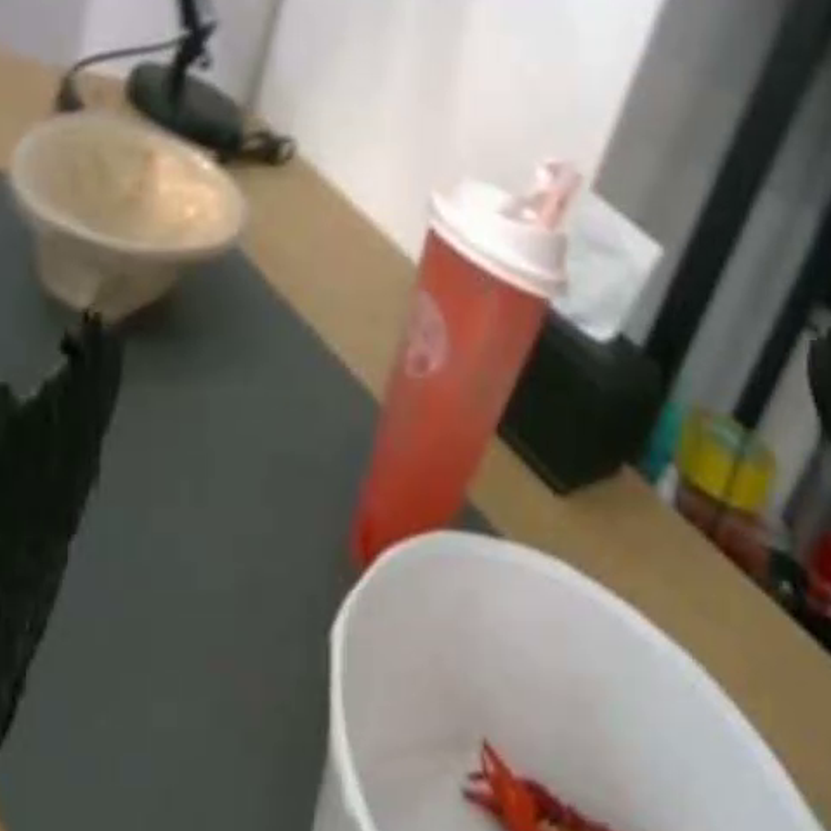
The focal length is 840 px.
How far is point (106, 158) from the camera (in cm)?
67.9
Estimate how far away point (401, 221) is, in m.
1.058
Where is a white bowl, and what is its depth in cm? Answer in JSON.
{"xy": [125, 203], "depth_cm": 68.9}
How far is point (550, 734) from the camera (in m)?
0.433
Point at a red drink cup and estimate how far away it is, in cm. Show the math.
Position in the image: (490, 269)
Edges: (393, 368), (507, 398)
Size in the image = √((507 - 393)² + (398 - 368)²) = 118 px
Real size ≈ 6.9 cm
Depth = focal length × real size / size in the image = 840 × 6.9 / 118 = 49.1 cm
